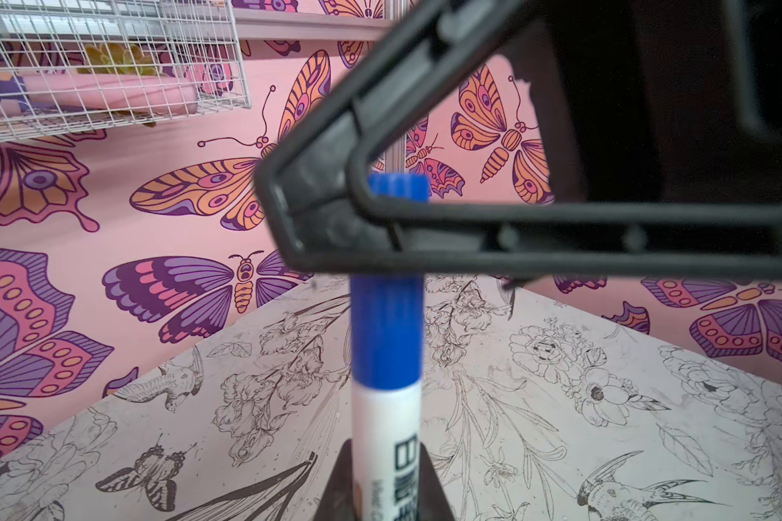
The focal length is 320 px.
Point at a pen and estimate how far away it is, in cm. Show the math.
Position in the image: (386, 484)
Edge pixels: (352, 422), (419, 421)
Apparent size = sqrt((419 - 352)^2 + (422 - 421)^2) = 67 px
Actual size: about 1.3 cm
Distance = focal length * actual size / apparent size = 320 * 1.3 / 67 = 6.2 cm
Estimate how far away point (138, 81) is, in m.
0.24
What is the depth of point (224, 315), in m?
0.55
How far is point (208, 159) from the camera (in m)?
0.46
